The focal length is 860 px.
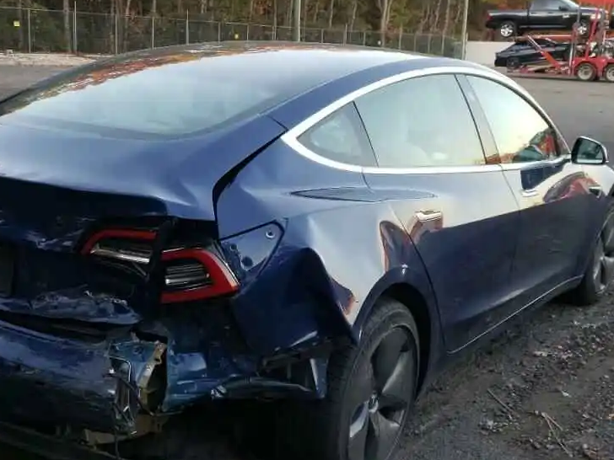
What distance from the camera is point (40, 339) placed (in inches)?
107

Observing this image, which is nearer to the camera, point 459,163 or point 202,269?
point 202,269

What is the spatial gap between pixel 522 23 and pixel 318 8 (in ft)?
83.1

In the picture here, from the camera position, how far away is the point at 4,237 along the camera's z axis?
2762mm

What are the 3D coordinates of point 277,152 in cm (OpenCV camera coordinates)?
(-11, -27, 305)

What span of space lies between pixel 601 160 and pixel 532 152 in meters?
0.81

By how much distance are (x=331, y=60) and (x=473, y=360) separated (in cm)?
188

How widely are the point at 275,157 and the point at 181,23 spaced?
46369 millimetres

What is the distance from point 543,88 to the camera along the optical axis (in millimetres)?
28944

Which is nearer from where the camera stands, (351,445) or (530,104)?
(351,445)

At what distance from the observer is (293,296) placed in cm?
283

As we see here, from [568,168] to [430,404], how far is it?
1.75 m

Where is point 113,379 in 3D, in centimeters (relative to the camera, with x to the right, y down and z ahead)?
(-58, 45, 257)

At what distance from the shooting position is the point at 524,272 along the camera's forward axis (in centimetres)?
448

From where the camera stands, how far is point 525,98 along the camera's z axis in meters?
4.91

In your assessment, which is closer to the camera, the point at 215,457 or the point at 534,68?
the point at 215,457

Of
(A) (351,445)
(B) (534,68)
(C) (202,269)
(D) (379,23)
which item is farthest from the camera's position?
(D) (379,23)

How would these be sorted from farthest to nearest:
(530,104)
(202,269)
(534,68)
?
1. (534,68)
2. (530,104)
3. (202,269)

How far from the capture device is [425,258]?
347 centimetres

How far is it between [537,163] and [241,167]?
2.28m

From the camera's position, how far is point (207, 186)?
2749mm

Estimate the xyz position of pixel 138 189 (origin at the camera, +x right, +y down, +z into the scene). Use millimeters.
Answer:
(-522, -124, 2652)

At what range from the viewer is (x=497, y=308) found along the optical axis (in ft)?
13.8
